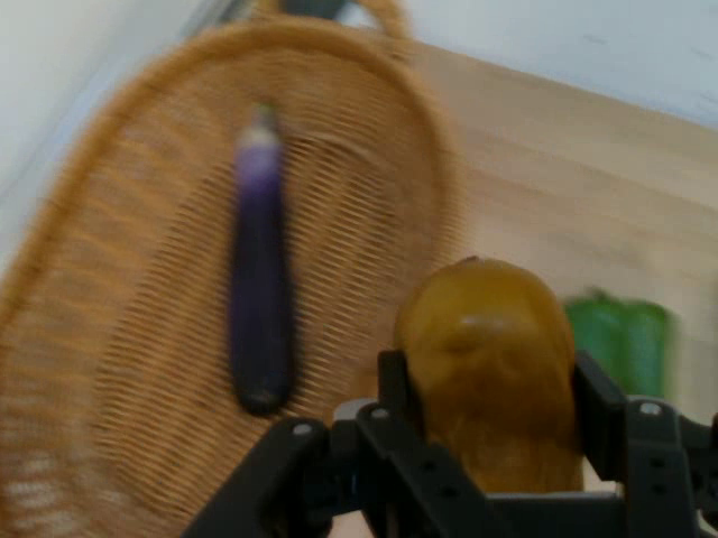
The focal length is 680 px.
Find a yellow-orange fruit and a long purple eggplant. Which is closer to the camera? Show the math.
Yellow-orange fruit: pixel (489, 360), depth ~ 16.0 cm
Long purple eggplant: pixel (259, 302), depth ~ 40.6 cm
Depths: 16.0 < 40.6
Answer: yellow-orange fruit
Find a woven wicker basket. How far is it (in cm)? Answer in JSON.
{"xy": [147, 369], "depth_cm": 44.1}
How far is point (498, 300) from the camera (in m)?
0.17
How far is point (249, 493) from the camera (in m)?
0.11
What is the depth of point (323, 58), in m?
0.42
